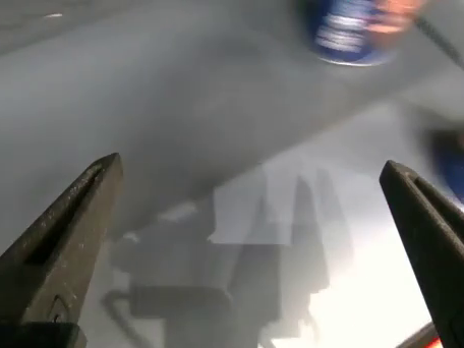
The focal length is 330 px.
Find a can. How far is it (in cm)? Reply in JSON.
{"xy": [357, 29], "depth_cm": 21.8}
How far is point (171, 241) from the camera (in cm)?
19.2
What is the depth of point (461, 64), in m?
0.26
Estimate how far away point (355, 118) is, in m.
0.23
